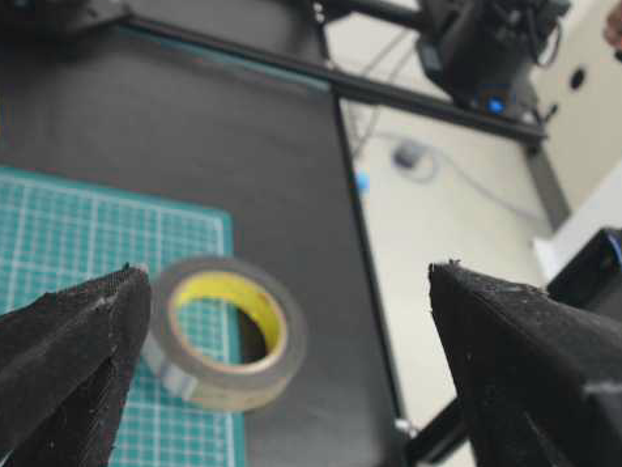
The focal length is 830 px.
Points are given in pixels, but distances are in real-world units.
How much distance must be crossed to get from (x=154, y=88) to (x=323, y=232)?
0.203 meters

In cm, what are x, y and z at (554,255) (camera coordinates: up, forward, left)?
(-5.8, 217.6, -63.8)

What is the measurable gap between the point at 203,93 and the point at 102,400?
0.661 meters

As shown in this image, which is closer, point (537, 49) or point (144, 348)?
point (144, 348)

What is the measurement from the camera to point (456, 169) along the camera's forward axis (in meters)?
2.332

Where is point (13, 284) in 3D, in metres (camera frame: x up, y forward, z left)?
(-0.034, 0.559, 0.200)

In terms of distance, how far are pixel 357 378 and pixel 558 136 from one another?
74.83 inches

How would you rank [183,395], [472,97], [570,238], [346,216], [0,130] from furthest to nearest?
[570,238], [472,97], [346,216], [0,130], [183,395]

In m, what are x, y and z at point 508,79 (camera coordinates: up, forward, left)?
(0.167, 0.903, -0.215)

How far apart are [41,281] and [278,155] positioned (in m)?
0.271

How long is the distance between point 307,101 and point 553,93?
5.744 feet

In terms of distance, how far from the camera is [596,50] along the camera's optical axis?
2264 millimetres

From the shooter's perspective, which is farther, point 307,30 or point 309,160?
point 307,30

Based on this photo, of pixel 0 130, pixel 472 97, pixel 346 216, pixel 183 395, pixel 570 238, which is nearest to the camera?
pixel 183 395

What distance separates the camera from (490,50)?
0.879 m

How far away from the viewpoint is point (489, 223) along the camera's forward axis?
2.239m

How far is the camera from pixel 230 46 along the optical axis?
0.820 metres

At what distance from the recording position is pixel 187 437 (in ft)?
1.748

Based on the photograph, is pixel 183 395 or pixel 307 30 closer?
pixel 183 395

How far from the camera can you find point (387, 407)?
0.622 m

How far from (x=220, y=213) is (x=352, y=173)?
16.5 centimetres

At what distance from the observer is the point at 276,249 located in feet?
2.250

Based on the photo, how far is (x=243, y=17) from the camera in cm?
89.5
